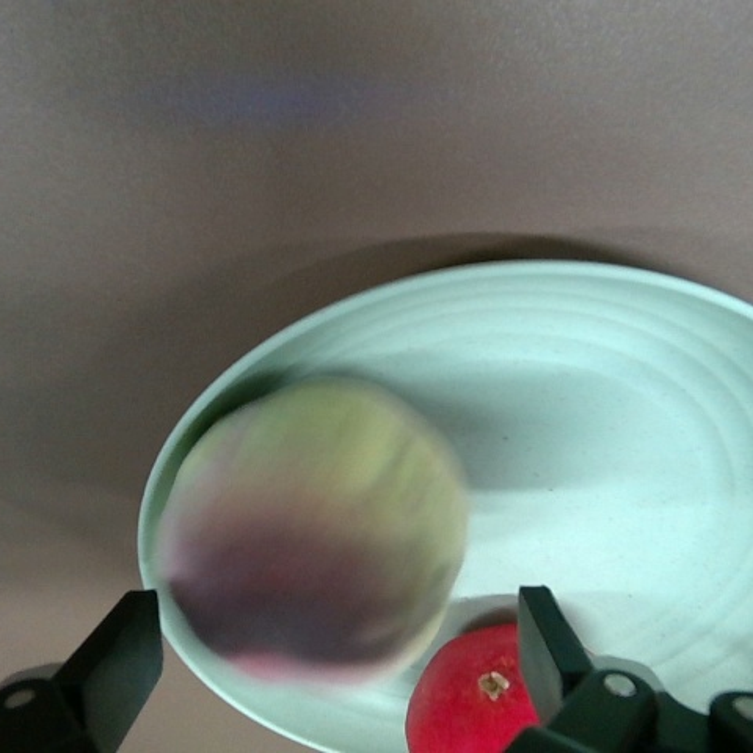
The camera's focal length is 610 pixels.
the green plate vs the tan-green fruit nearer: the tan-green fruit
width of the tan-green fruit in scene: 7.6 cm
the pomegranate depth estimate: 19.1 cm
